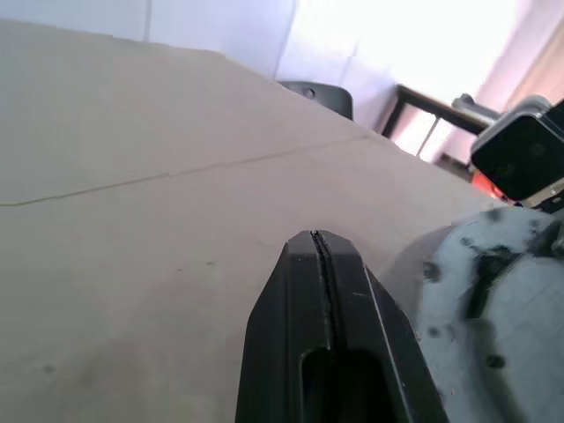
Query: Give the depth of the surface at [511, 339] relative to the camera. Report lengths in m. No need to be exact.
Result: Depth: 0.10 metres.
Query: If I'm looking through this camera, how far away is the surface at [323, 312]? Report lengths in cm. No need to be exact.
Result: 6 centimetres from the camera.
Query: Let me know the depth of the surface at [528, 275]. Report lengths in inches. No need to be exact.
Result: Somewhere near 5 inches.
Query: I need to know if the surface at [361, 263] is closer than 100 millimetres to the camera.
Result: Yes.
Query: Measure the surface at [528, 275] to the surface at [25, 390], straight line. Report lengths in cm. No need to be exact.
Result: Close to 16 centimetres.
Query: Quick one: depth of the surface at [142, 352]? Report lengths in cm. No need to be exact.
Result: Looks like 12 centimetres.
